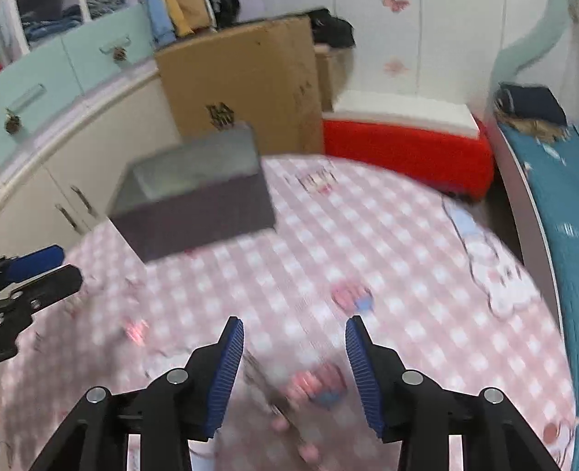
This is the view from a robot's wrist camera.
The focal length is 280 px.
the surface at (x=119, y=95) z distance from camera: 0.691 metres
the surface at (x=105, y=371) depth: 0.186 metres
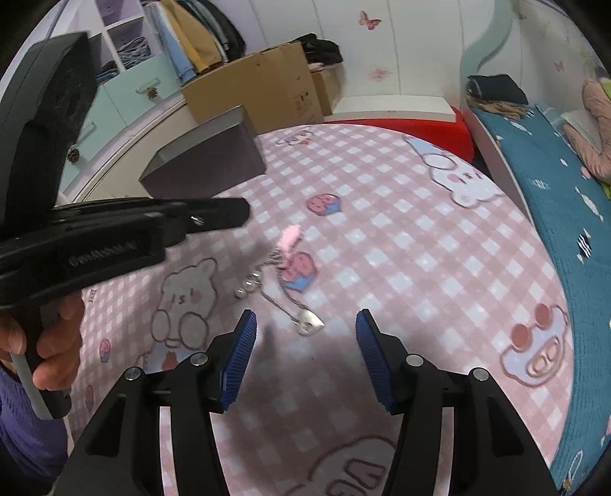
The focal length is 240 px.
the surface at (x=472, y=189) z distance from camera: 0.164 metres
the surface at (x=155, y=195) depth: 0.236 metres
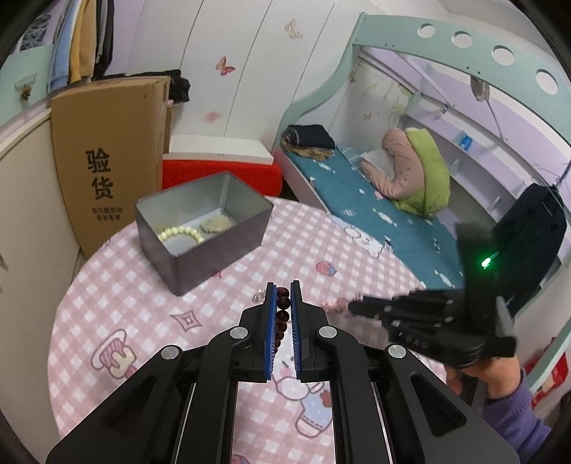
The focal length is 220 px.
the surface at (x=155, y=263) z distance from camera: 0.216 metres
the surface at (x=296, y=166) depth: 1.318 metres
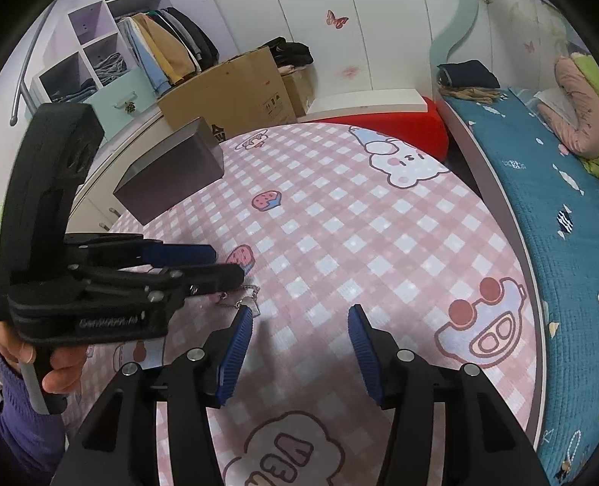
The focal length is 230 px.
the surface at (x=229, y=125) z distance from camera: 0.817 metres
the surface at (x=458, y=316) depth: 0.104 metres
